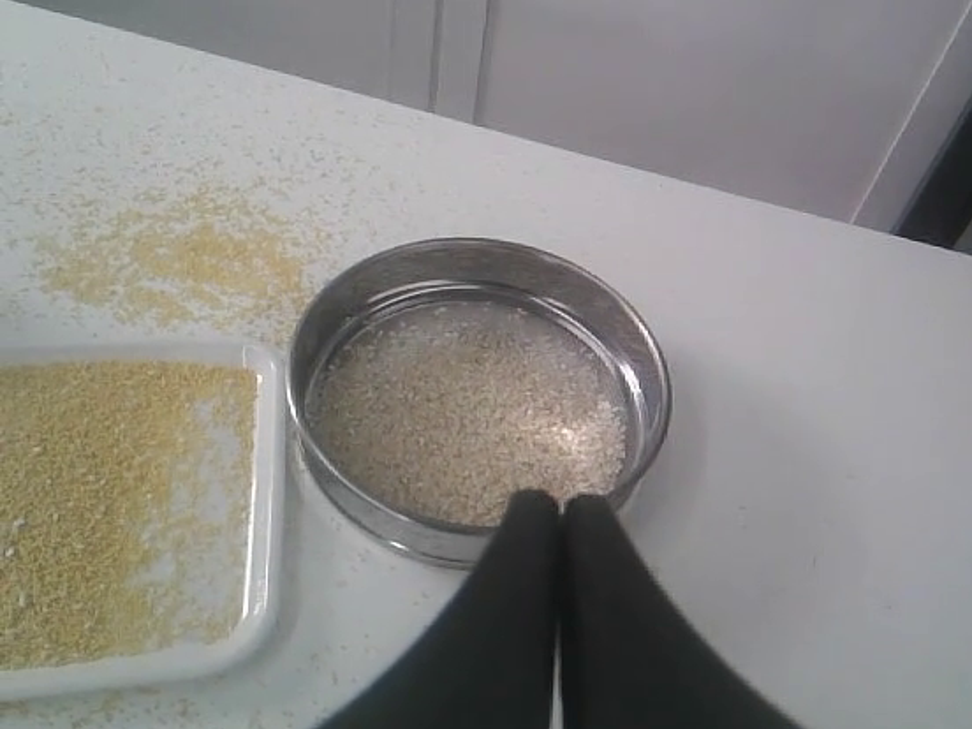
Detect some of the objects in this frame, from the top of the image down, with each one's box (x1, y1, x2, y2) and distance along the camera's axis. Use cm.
- round metal sieve: [287, 239, 671, 565], 54.4 cm
- white plastic tray: [0, 342, 285, 703], 42.1 cm

